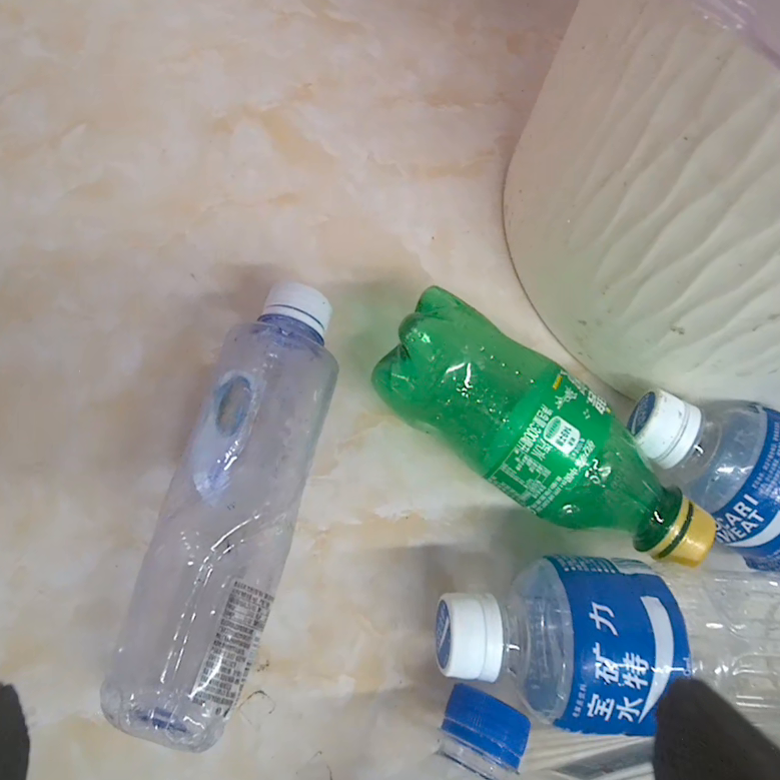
Pick the green bottle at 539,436 as your reference: is the round cream-white ribbed plastic bin at 739,256 to the left or to the right in the frame?
right
Up or down in the image: which way must the round cream-white ribbed plastic bin at 739,256 move to reach the green bottle?
down
Is the green bottle thinner than 11cm in width?
yes
